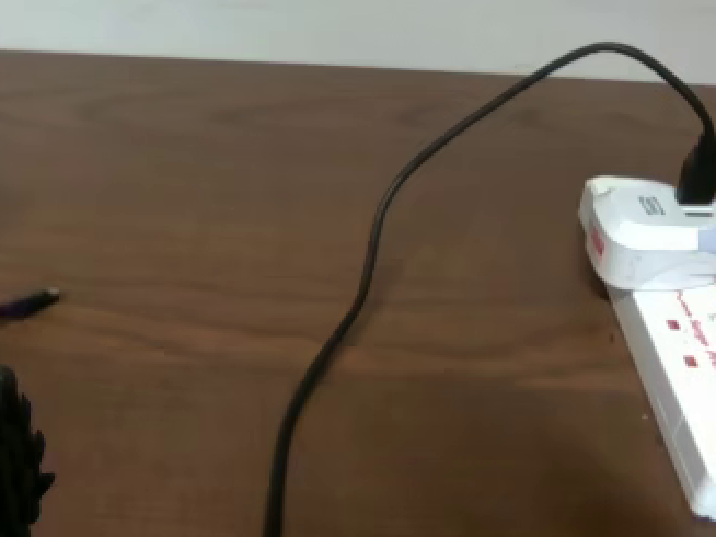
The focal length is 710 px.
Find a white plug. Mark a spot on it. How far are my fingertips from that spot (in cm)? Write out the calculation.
Where the fingertips would meet: at (366, 437), depth ~ 9.5 cm
White plug: at (664, 246), depth ~ 32.4 cm
Ahead = object depth - fingertip depth = 32.4 - 9.5 = 22.9 cm
Right of the fingertips ~ 13.6 cm
Down from the fingertips ~ -0.3 cm
Straight-line distance = sqrt(ahead**2 + right**2 + down**2) = sqrt(22.9**2 + 13.6**2 + (-0.3)**2) = 26.6 cm
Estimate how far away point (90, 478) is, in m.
0.271
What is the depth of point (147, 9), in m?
0.605
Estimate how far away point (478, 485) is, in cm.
27.3
